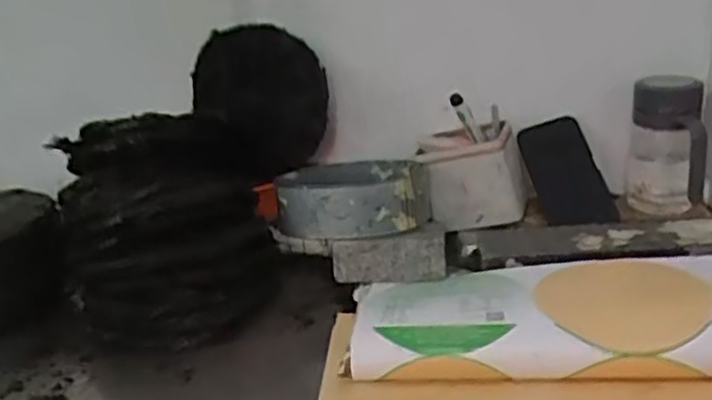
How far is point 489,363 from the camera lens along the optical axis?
0.621m

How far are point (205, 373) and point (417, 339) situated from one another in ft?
0.695

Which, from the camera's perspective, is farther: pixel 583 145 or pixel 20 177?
pixel 20 177

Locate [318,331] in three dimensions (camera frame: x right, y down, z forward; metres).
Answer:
(-0.040, 0.140, 0.782)

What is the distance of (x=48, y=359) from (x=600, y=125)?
0.710 m

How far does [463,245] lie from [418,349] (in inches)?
10.55

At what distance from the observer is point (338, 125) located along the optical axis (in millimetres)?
961

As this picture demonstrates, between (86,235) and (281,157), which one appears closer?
(86,235)

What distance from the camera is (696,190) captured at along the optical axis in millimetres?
838

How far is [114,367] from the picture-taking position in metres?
0.731

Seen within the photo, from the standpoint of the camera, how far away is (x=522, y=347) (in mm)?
620

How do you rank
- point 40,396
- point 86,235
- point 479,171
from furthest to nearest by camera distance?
1. point 479,171
2. point 86,235
3. point 40,396

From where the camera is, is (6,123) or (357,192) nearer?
(357,192)

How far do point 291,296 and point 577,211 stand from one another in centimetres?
43.8

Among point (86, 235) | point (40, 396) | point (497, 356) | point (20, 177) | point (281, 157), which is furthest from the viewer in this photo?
point (20, 177)

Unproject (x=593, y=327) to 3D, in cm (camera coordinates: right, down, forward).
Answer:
(20.5, 11.0, 63.2)

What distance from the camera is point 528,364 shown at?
61.4 cm

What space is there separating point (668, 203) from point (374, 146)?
376 mm

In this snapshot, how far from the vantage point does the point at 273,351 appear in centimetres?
75.1

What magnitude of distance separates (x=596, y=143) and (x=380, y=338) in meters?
0.474

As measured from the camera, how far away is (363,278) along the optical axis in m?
0.767

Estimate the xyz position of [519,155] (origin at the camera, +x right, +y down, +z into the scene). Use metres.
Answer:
(0.198, -0.054, 0.889)

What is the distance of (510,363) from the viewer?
0.617m
